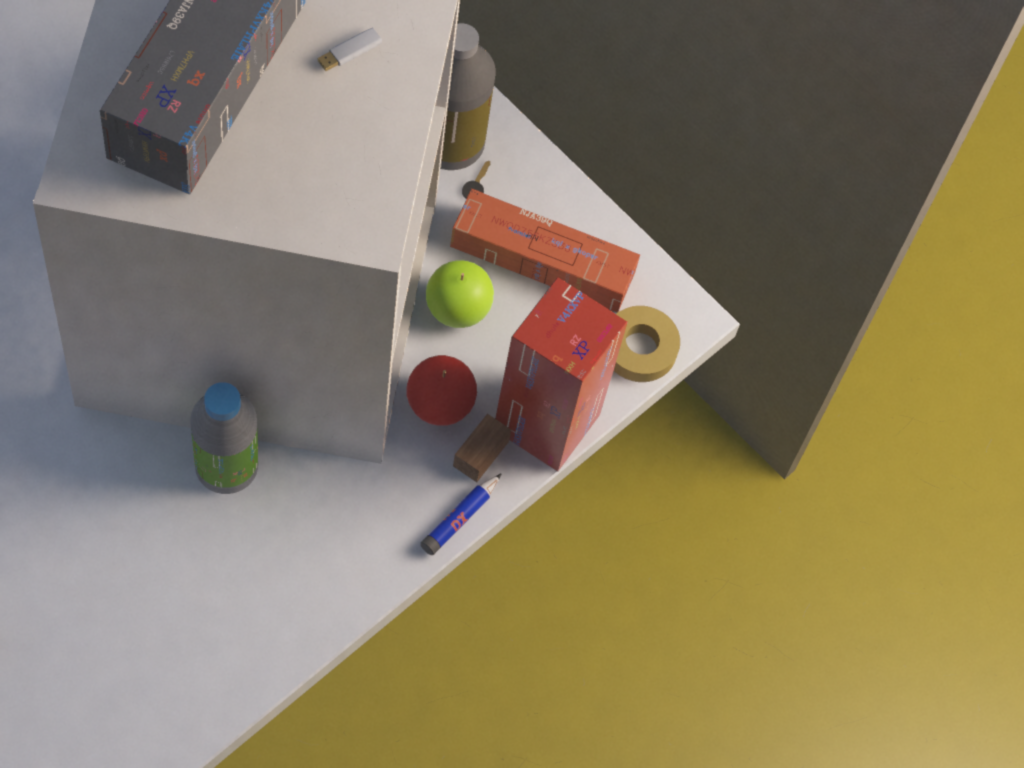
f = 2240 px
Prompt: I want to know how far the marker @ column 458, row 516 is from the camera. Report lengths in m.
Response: 1.99

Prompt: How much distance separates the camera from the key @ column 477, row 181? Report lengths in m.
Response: 2.16

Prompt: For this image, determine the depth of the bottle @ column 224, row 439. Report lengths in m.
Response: 1.90

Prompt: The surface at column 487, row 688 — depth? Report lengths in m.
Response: 2.76

